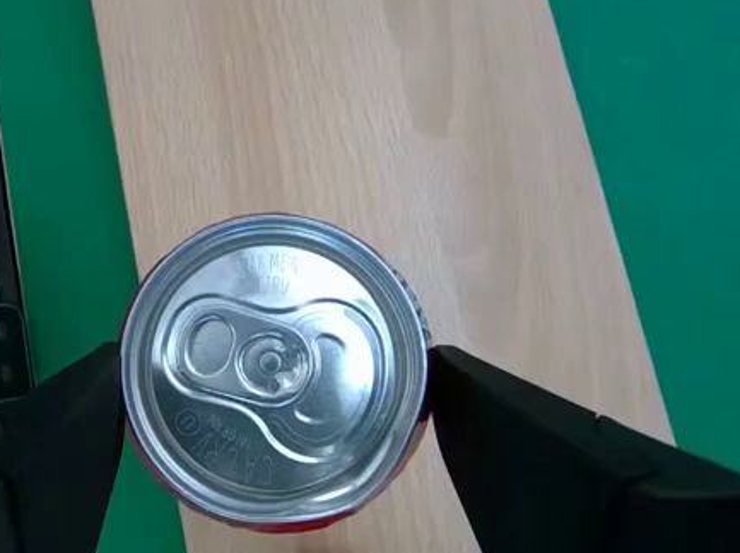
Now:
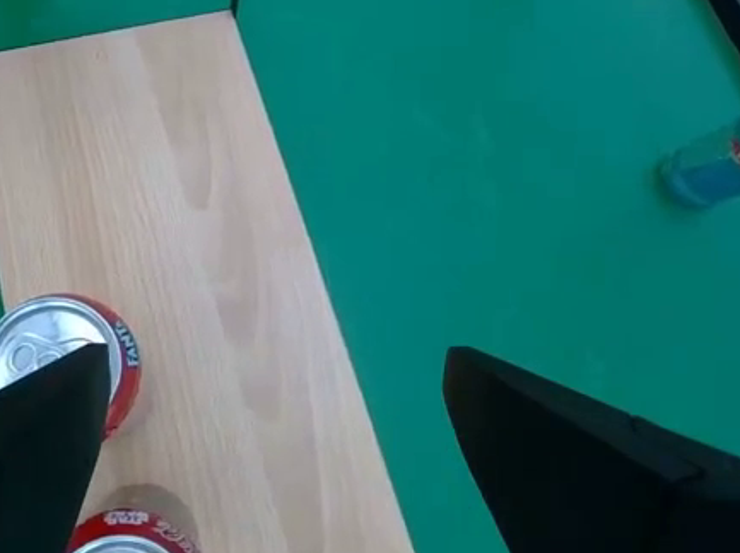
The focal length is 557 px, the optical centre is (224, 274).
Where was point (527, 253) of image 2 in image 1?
out of view
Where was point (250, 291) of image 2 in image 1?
[509, 271]
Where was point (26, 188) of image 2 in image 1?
[171, 88]
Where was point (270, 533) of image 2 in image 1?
out of view
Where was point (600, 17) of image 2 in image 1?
out of view
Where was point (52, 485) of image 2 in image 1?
on the gripper
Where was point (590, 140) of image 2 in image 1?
out of view
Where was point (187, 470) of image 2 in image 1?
[398, 536]
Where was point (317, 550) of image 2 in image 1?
out of view
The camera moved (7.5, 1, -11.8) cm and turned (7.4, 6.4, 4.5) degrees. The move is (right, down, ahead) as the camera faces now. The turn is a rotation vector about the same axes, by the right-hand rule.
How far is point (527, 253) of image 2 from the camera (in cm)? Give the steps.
In image 1: out of view, so can't triangulate
Depth by eye ≈ 42.6 cm
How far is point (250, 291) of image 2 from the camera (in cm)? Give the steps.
In image 1: (509, 271)
Lens distortion: small
With the camera's turn undone = (509, 271) rotated by (-7.4, -6.4, -4.5) degrees = (437, 323)
Parallax in x = 437 - 250 = 187 px
Pixels from centre = 437 - 224 = 213 px
Depth = (focal length * move right - pixels from centre * move ahead) / parallax = (557 * 7.5 - 213 * (-11.8)) / 187 = (4177.5 - (-2513.4)) / 187 = 6690.9 / 187 = 35.8 cm
